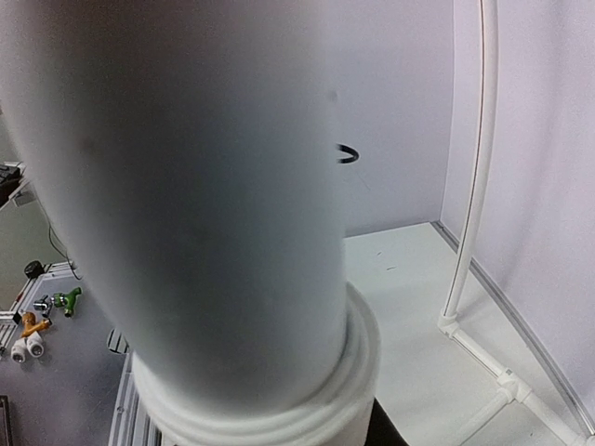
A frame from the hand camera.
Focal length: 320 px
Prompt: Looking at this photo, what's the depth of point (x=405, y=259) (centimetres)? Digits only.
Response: 75.8

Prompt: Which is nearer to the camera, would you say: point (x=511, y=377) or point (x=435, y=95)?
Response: point (x=511, y=377)

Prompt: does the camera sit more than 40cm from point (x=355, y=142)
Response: yes

